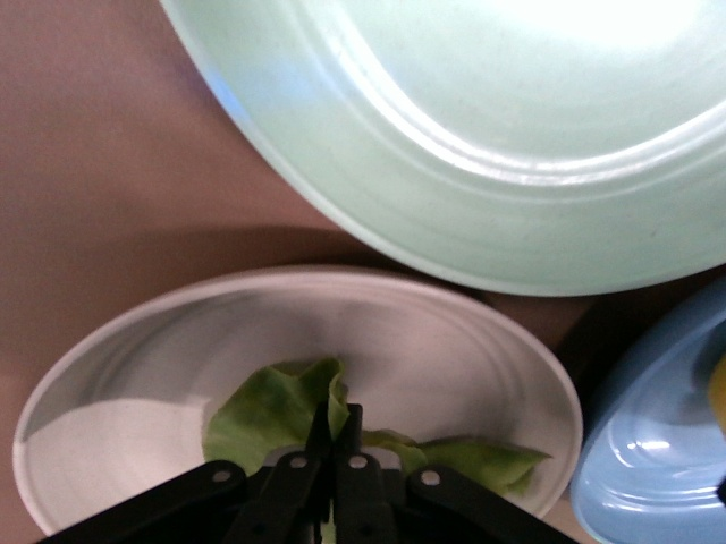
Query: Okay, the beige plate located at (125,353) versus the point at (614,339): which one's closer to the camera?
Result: beige plate located at (125,353)
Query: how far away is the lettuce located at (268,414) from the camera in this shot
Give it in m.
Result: 0.153
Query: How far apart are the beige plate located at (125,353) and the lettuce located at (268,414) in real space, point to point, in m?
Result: 0.050
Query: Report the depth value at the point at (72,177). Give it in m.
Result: 0.113
